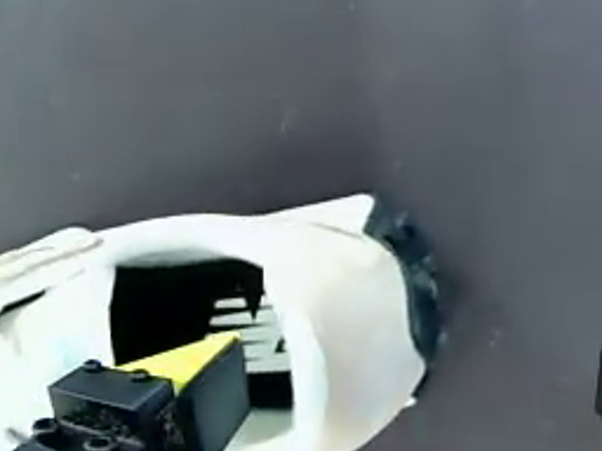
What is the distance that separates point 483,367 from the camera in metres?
0.207

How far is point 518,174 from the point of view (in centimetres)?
20.7

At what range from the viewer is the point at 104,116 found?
25.4cm

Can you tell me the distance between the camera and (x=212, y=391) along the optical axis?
9.6 centimetres

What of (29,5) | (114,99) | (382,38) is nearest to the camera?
(382,38)

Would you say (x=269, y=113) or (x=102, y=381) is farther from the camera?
(x=269, y=113)

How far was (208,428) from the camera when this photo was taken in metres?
0.092

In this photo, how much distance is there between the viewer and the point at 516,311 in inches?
8.06

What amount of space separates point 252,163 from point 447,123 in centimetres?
9.3

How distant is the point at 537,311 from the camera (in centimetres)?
20.3

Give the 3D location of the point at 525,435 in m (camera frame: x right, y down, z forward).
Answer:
(0.097, 0.102, 0.201)

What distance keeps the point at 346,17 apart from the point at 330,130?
0.058 meters

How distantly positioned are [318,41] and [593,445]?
240 millimetres

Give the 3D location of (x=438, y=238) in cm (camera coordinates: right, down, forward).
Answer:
(6.0, 0.6, 21.4)

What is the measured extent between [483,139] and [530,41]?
0.056 meters

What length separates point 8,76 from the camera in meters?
0.274

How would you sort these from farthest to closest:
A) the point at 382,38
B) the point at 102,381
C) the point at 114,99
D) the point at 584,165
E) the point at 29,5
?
the point at 29,5
the point at 114,99
the point at 382,38
the point at 584,165
the point at 102,381

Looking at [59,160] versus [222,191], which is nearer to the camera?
[222,191]

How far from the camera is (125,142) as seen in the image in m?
0.250

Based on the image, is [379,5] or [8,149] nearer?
[379,5]

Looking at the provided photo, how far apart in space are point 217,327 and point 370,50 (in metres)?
0.142

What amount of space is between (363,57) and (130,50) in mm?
130

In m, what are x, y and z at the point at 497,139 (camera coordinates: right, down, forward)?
(0.088, -0.038, 0.209)
